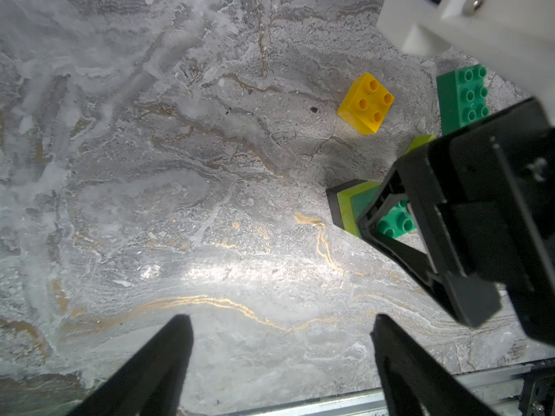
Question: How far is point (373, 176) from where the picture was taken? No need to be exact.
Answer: 21 centimetres from the camera.

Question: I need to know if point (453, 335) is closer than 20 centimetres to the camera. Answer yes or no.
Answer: no

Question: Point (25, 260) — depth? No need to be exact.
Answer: That's 16 centimetres.

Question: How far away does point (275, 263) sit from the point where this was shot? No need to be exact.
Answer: 20 centimetres.

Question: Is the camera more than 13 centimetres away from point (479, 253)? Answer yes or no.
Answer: no

